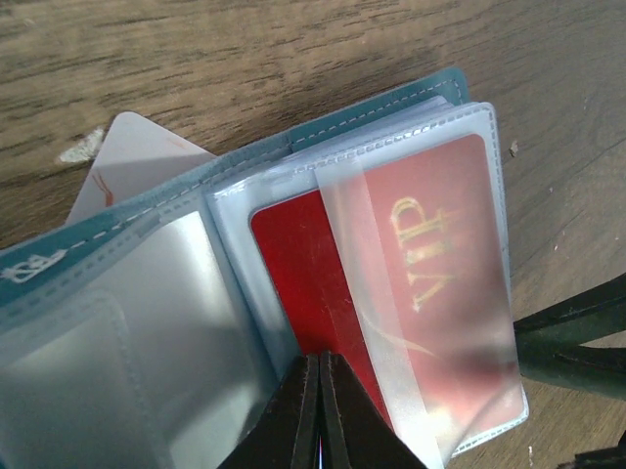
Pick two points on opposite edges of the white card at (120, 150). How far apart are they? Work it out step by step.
Physical size ~ 1.3 cm
Edge pixels: (109, 126), (141, 192)
Size in the image = sqrt((141 - 109)**2 + (192 - 126)**2) = 73 px
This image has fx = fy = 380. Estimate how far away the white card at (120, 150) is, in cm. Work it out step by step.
Distance = focal length * physical size / size in the image = 380 * 1.3 / 73 = 6.8 cm
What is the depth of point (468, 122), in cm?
8.3
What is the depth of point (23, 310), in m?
0.064
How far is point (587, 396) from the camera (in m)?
0.214
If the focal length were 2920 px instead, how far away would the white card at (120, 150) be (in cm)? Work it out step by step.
Distance = focal length * physical size / size in the image = 2920 * 1.3 / 73 = 52.0 cm
